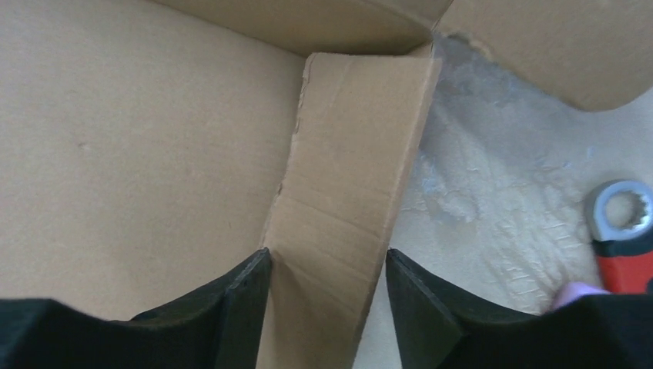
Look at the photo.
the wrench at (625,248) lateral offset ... 14.7 cm right
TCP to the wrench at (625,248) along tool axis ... 0.8 cm
